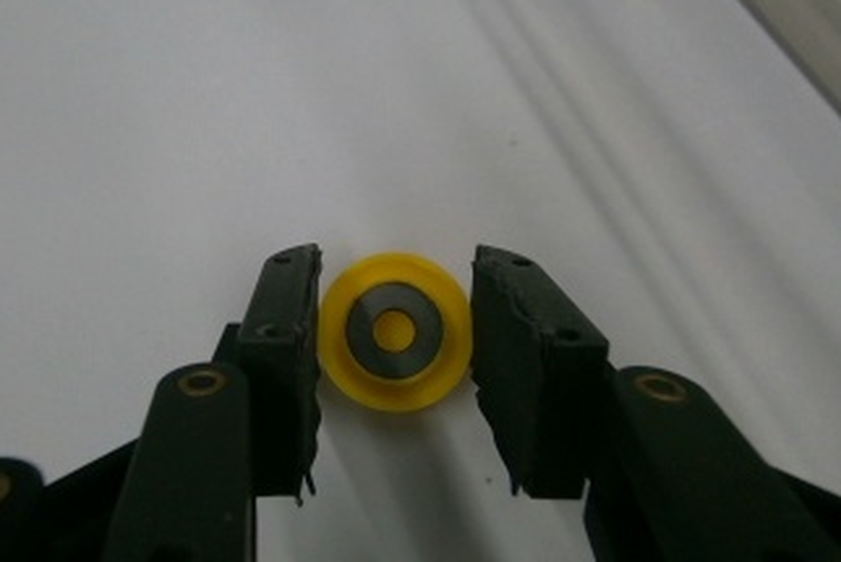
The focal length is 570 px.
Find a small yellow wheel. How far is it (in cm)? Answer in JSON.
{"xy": [395, 307], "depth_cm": 9.0}
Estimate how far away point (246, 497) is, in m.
0.051
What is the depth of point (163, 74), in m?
0.139
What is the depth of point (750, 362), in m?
0.112
